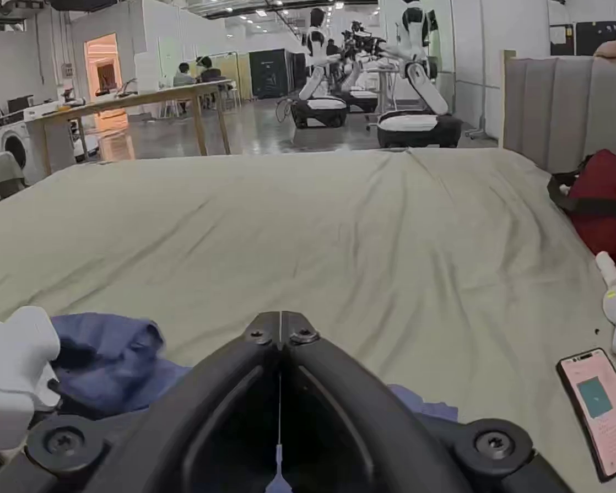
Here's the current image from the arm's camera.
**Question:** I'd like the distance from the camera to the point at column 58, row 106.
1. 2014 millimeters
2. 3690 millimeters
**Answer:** 1

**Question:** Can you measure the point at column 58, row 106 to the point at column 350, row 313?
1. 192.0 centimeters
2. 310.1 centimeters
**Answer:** 2

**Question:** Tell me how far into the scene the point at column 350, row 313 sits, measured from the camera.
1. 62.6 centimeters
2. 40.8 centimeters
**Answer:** 2

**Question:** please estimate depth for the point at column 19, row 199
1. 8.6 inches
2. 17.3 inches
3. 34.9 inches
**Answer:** 3

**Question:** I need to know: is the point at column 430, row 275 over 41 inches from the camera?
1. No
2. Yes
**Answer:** 1

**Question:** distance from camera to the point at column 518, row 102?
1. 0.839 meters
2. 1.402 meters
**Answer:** 1

